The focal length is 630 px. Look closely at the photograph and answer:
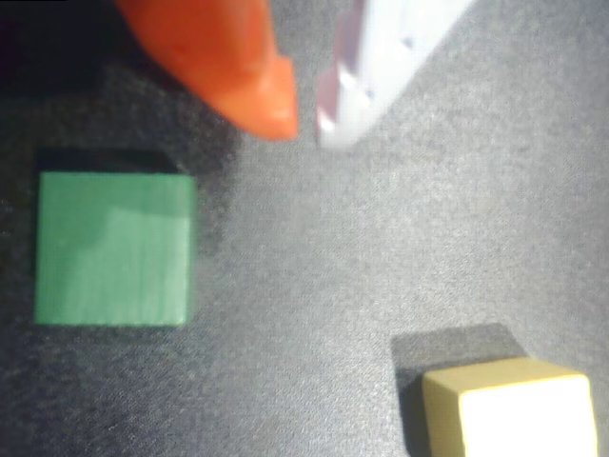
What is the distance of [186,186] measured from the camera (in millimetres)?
127

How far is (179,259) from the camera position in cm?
12.6

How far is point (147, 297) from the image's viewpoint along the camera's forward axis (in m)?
0.125

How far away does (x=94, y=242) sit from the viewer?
0.125 meters

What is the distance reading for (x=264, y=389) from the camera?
154mm

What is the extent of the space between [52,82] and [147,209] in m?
0.055

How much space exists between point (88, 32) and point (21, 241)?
0.183 feet

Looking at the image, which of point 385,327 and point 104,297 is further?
point 385,327

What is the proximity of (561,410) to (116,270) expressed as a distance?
9.9 centimetres

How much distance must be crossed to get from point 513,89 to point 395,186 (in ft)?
0.141

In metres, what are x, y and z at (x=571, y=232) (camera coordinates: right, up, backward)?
(0.066, -0.002, -0.165)

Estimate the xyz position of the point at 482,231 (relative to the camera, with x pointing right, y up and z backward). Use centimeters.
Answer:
(4.1, -0.2, -16.3)

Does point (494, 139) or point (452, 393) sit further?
point (494, 139)

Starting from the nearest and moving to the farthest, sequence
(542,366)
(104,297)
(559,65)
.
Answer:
(104,297) → (542,366) → (559,65)

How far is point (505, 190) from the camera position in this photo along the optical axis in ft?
0.539

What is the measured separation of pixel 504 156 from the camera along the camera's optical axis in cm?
16.5

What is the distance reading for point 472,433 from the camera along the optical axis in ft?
0.422
